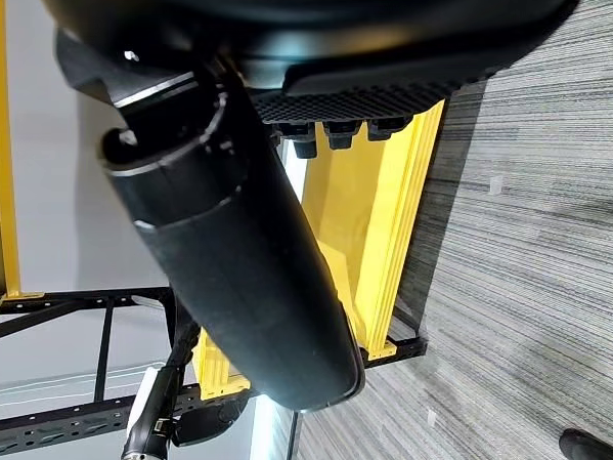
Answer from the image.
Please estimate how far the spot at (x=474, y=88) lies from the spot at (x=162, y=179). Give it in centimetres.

87 cm.

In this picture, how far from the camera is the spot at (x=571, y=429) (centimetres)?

55 cm.

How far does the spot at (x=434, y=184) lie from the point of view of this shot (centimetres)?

83 cm.

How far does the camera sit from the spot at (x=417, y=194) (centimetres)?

66 cm.

